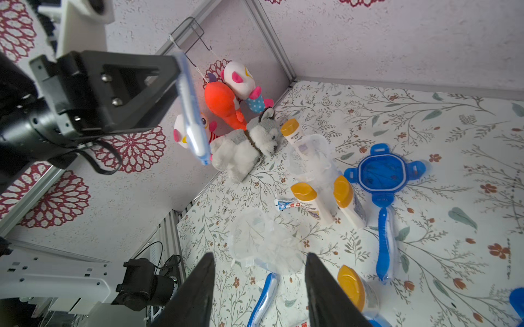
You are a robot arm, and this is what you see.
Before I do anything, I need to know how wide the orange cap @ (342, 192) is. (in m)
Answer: approximately 0.027 metres
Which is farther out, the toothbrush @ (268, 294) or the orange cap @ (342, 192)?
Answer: the toothbrush
